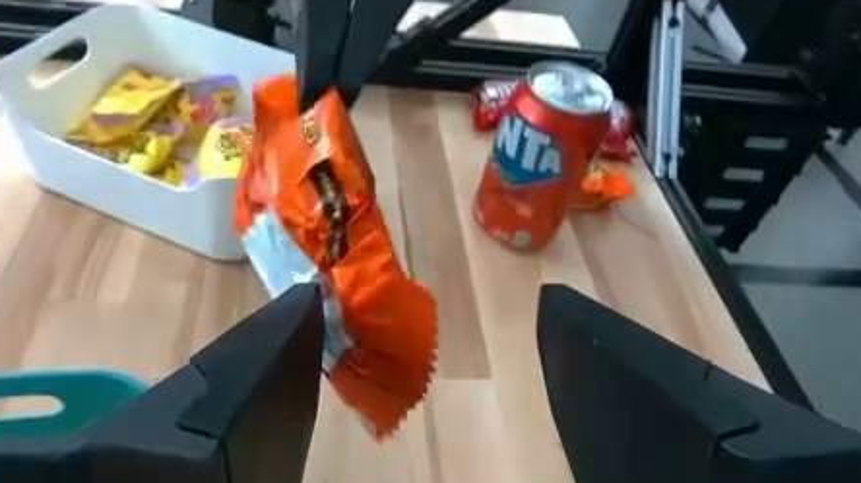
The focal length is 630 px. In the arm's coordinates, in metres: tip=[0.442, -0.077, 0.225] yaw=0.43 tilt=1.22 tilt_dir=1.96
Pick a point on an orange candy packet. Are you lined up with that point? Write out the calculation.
Orange candy packet: at (328, 231)
Where the gripper would land, going straight down: (436, 322)
Gap right in the picture ≈ -0.020 m
Gap up in the picture ≈ 0.008 m
Picture right, in the arm's axes = (cos(yaw), sin(yaw)) = (cos(0.43), sin(0.43)) = (0.909, 0.417)
Picture up, in the arm's axes = (-sin(yaw), cos(yaw)) = (-0.417, 0.909)
Move = gap right × picture right + gap up × picture up = -0.020 × (0.909, 0.417) + 0.008 × (-0.417, 0.909) = (-0.022, -0.001) m
New position = tip + move = (0.442, -0.077) + (-0.022, -0.001) = (0.420, -0.078) m
Length of the move = √((-0.022)² + (-0.001)²) = 0.022 m
Lined up (within 0.02 m)? 0.022 ≥ 0.02, so no
